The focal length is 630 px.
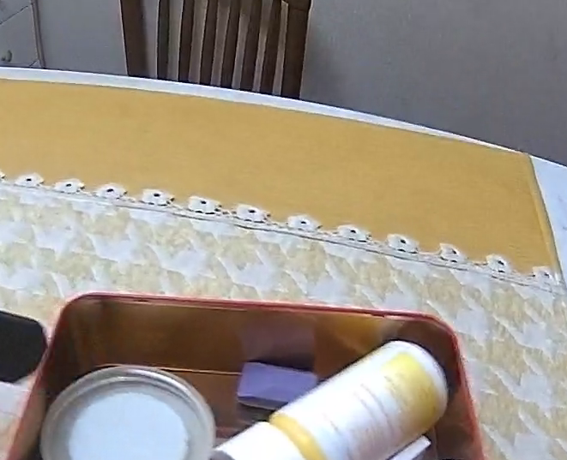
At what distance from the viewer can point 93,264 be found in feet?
1.292

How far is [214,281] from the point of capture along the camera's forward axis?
39.0 cm

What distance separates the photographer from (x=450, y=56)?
1202 mm

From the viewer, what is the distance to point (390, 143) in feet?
1.783

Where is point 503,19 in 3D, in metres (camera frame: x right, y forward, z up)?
(0.427, 1.134, 0.411)

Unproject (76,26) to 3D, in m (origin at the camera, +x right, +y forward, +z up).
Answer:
(-0.433, 1.291, 0.453)

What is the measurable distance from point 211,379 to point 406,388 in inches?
3.97

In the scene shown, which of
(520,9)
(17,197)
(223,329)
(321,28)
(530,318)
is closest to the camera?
(223,329)

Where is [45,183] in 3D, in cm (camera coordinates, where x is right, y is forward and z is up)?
(-18.0, 46.3, 3.8)

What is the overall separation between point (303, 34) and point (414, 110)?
1.189ft

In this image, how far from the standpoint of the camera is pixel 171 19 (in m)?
1.231

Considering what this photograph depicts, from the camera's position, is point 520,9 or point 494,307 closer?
point 494,307

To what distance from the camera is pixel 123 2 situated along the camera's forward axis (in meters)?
1.220

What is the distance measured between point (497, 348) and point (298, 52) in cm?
77.7

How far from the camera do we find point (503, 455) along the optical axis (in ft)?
0.991

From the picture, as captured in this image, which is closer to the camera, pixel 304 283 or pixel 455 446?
pixel 455 446

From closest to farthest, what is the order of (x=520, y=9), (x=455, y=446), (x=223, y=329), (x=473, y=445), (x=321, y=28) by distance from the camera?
1. (x=473, y=445)
2. (x=455, y=446)
3. (x=223, y=329)
4. (x=520, y=9)
5. (x=321, y=28)

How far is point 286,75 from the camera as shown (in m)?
1.074

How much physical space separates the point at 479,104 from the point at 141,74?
0.700 m

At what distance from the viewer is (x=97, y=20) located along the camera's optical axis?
1274 millimetres

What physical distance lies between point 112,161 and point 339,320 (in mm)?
272

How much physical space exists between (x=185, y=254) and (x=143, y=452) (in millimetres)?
170

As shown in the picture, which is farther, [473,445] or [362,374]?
[362,374]
